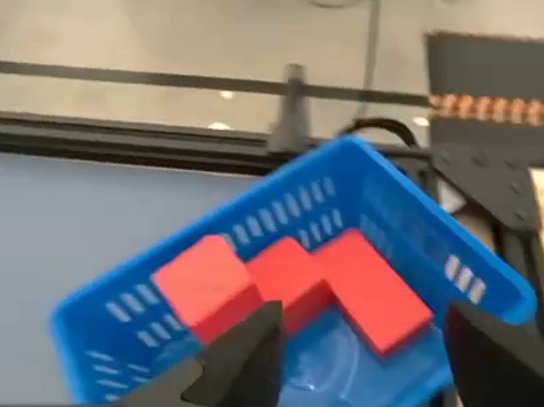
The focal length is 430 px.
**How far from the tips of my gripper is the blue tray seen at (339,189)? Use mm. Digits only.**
113

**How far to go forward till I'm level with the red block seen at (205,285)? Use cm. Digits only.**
4.9

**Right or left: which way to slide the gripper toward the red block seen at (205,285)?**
left

